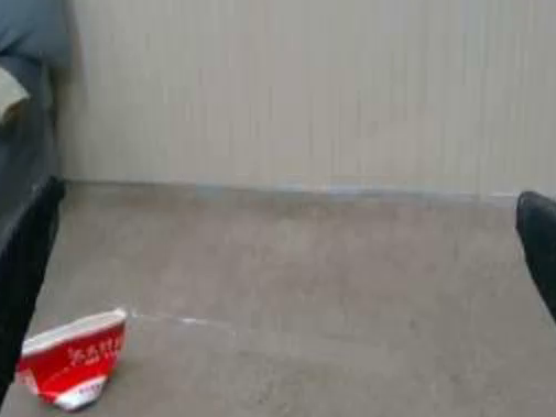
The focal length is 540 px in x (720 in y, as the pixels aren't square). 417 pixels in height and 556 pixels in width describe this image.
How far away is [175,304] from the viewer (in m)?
0.918

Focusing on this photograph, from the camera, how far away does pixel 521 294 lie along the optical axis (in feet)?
2.871

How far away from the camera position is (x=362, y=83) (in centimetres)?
112.8

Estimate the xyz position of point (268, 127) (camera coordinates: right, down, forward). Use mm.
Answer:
(-23, -135, 1199)

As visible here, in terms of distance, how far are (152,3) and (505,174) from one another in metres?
0.794

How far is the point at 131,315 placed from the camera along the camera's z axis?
35.58 inches

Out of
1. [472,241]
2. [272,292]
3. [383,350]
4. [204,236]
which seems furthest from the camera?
[204,236]

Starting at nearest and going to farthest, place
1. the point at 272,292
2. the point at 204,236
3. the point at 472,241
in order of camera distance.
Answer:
the point at 272,292
the point at 472,241
the point at 204,236

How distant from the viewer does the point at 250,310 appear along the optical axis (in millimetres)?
886

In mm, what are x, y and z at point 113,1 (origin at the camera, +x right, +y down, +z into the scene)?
(-368, -348, 1191)

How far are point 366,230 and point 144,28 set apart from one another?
0.590 meters

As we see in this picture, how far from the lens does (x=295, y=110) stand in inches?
46.31

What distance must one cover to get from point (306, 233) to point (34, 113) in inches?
24.67

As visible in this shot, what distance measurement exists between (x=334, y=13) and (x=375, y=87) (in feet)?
0.466

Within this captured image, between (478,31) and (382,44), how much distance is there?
180 millimetres

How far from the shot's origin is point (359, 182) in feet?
3.913

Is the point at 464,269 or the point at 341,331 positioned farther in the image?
the point at 464,269

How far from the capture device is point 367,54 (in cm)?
111.1

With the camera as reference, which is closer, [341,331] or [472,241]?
[341,331]

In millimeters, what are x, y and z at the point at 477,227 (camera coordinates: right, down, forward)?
(380, 27, 1051)

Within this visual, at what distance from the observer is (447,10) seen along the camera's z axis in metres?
1.055

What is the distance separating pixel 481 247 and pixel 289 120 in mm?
442
